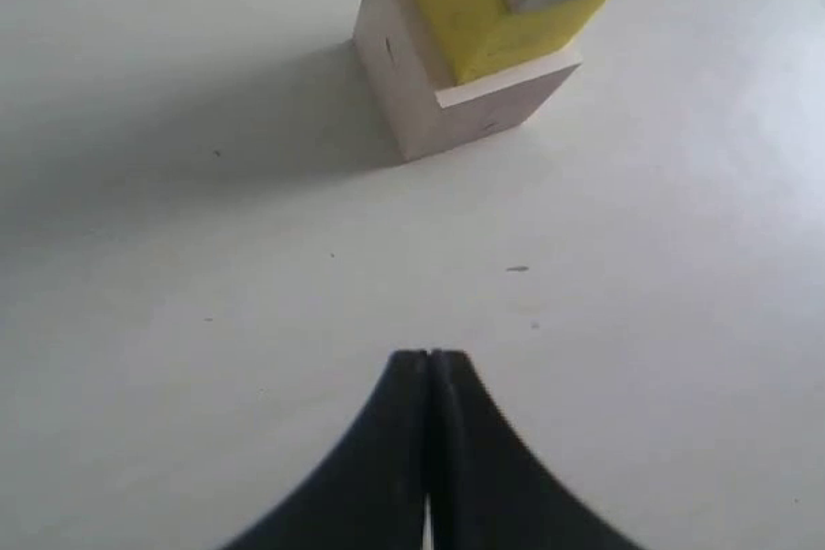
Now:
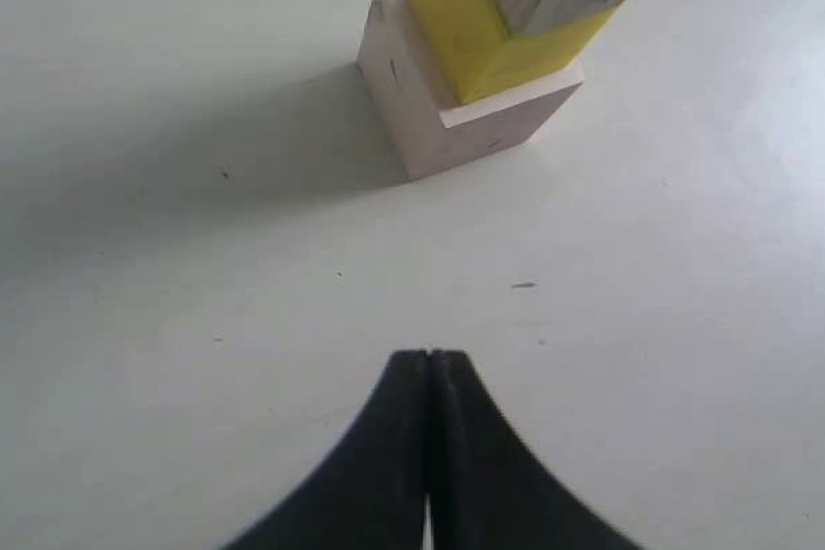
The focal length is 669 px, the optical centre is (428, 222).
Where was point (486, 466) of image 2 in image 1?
on the gripper
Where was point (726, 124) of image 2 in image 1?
[722, 110]
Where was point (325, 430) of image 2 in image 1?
[316, 412]
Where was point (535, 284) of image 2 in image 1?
[528, 268]
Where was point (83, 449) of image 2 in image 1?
[71, 428]
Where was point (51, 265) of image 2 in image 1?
[38, 242]
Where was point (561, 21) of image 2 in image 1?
out of view
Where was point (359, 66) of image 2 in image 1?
[354, 43]
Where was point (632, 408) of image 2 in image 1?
[623, 393]
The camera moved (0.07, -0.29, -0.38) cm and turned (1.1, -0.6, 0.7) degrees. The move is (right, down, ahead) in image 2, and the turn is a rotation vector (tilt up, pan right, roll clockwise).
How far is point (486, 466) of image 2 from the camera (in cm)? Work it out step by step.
Same point in image 1: it moves with the camera, so can't triangulate
Depth: about 8.0 cm
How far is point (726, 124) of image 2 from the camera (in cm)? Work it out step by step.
Same point in image 1: (722, 110)
Lens distortion: small
Without the rotation = (722, 110) rotated by (-1.1, 0.6, -0.7) degrees = (728, 119)
Shift in y = 119 - 124 = -5 px, too small to triangulate
Depth: about 44.7 cm
